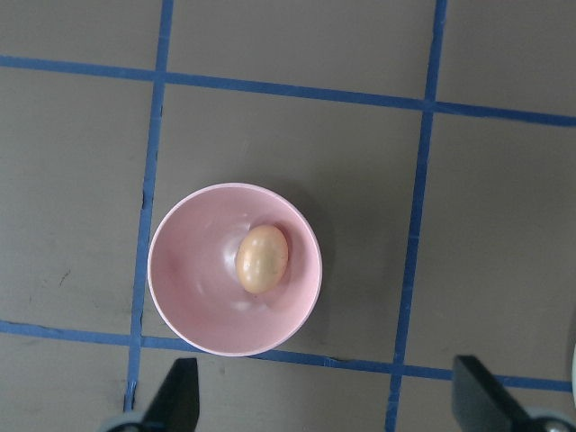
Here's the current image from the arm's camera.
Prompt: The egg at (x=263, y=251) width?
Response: 4.2 centimetres

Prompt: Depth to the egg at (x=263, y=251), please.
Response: Maybe 33.7 centimetres.

